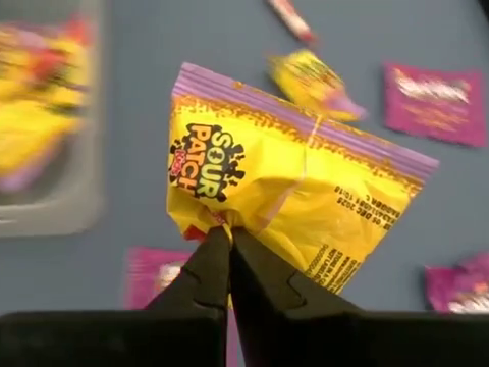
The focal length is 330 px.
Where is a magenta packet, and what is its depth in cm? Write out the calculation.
Pixel: (435, 101)
Edges: (386, 100), (483, 109)
Span in the image = sqrt((483 - 386)^2 + (109 - 100)^2) = 97 px
True span: about 8.6 cm
Depth = focal length * true span / span in the image = 330 * 8.6 / 97 = 29.3 cm
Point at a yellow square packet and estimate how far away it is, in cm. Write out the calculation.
Pixel: (322, 214)
Edges: (170, 143), (388, 229)
Span in the image = sqrt((388 - 170)^2 + (229 - 143)^2) = 234 px
True span: about 7.0 cm
Depth = focal length * true span / span in the image = 330 * 7.0 / 234 = 9.9 cm
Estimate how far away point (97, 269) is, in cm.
21.8
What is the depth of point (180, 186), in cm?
9.5
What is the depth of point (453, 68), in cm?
30.4
